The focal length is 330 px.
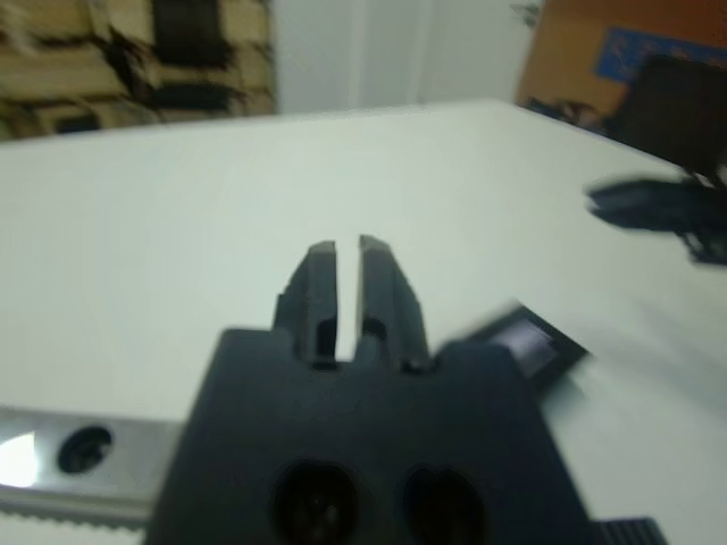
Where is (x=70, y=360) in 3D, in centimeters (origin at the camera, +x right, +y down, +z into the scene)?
(-14.4, 4.5, 17.3)

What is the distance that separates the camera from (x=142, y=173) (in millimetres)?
304

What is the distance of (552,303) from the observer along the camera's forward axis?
0.801ft

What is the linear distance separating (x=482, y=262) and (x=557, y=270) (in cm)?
6.3

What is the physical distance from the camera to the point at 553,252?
11.45 inches

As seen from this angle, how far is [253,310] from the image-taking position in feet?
0.68

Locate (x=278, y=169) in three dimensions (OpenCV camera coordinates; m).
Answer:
(-0.069, -0.106, 0.338)

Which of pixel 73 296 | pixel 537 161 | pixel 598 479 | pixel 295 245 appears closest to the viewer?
pixel 598 479

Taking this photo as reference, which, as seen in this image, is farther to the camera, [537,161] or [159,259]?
[537,161]

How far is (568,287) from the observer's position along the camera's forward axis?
0.849ft

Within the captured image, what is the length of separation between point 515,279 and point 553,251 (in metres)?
0.07

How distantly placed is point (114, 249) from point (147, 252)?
0.02 metres

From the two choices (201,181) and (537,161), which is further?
(537,161)

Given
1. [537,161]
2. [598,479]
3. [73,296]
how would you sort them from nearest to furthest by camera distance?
[598,479] < [73,296] < [537,161]

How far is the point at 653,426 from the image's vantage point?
7.16 inches

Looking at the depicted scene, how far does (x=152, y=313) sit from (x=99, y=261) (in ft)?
0.21

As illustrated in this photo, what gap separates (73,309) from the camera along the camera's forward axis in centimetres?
19.5

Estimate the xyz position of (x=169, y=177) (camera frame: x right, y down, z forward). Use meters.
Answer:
(-0.161, -0.088, 0.304)

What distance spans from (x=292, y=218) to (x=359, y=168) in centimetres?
11.9

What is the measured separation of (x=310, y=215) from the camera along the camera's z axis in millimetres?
287

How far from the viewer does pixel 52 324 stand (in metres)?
0.19

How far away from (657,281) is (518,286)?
5.36 inches

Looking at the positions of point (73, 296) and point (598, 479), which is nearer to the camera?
point (598, 479)
